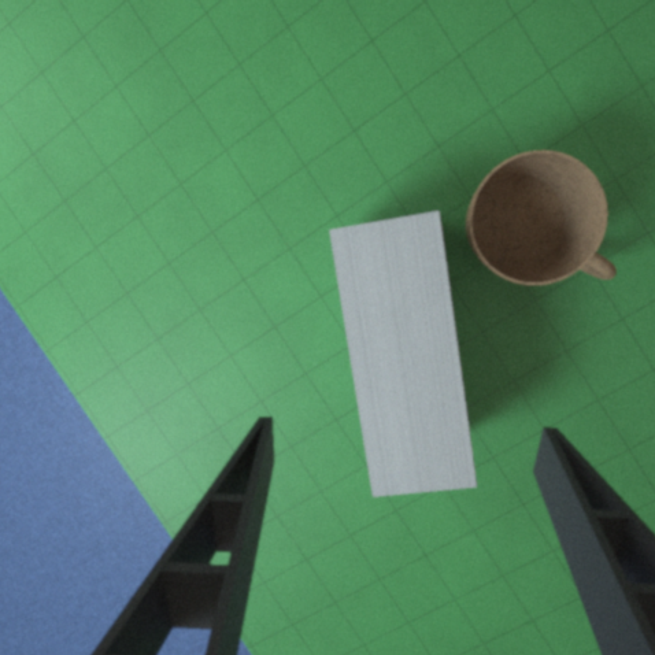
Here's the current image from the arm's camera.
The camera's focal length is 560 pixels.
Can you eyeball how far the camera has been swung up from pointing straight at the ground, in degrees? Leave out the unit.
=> 12
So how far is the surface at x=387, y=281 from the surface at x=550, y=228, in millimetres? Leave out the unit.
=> 165
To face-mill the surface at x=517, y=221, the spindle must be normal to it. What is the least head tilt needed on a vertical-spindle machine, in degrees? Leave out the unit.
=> 0
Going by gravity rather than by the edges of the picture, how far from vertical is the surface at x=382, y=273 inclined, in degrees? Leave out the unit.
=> 90
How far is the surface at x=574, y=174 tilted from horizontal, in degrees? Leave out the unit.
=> 87
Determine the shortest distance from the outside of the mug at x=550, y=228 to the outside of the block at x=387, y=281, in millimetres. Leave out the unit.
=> 19
